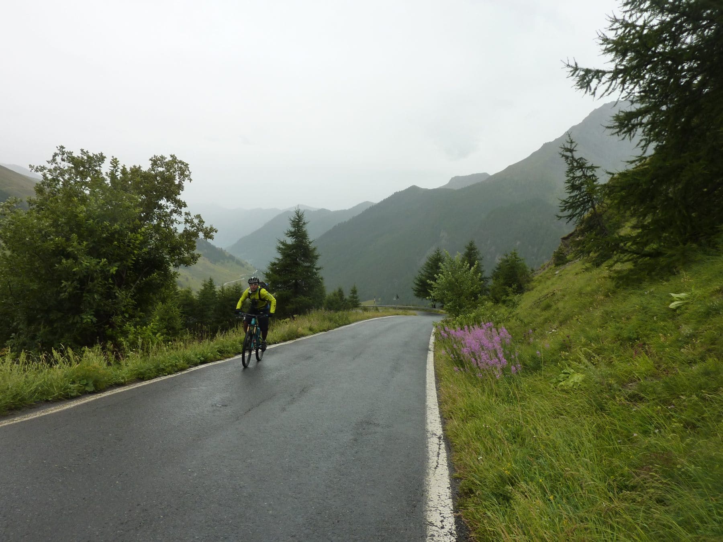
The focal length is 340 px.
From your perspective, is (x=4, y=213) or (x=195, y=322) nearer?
(x=4, y=213)

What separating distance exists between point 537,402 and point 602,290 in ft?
19.5

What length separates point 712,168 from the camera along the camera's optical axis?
5434 mm

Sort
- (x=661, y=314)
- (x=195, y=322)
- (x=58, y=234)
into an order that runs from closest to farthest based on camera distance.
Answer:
(x=661, y=314) → (x=58, y=234) → (x=195, y=322)

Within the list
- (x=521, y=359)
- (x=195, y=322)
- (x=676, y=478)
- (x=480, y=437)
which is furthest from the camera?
(x=195, y=322)

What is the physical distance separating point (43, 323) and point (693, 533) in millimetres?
13728

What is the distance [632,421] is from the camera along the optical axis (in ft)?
10.9

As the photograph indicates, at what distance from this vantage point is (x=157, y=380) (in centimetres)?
647

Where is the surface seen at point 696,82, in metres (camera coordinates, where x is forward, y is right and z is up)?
(5.97, 5.94, 3.33)

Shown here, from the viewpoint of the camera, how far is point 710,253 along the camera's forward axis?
18.8 ft

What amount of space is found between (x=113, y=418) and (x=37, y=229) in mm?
8370

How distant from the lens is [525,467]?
3209 mm

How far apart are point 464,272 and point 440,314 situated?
29.1 meters

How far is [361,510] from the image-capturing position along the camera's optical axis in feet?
9.40

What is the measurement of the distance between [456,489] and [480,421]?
53.5 inches

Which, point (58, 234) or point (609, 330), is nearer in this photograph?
point (609, 330)

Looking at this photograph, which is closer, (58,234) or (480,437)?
(480,437)

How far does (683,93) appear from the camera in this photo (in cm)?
596

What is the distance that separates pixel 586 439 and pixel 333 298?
198ft

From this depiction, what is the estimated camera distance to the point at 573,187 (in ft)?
78.4

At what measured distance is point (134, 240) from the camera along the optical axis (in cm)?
1110

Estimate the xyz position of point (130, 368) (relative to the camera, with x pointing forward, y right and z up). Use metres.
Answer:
(6.58, -4.50, -1.91)

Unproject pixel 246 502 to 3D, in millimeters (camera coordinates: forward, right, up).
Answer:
(2879, -986, -1980)
